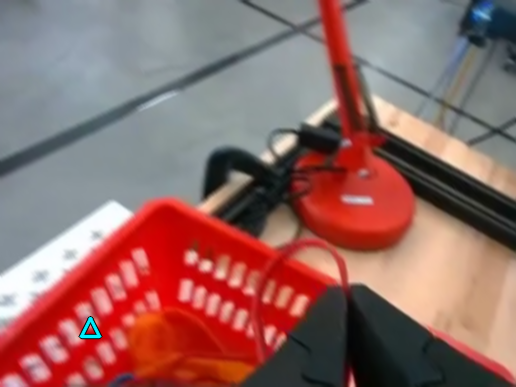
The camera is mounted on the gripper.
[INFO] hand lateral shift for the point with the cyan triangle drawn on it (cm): left 8.8
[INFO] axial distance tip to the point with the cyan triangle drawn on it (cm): 2.7
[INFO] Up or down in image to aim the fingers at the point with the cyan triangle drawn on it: down
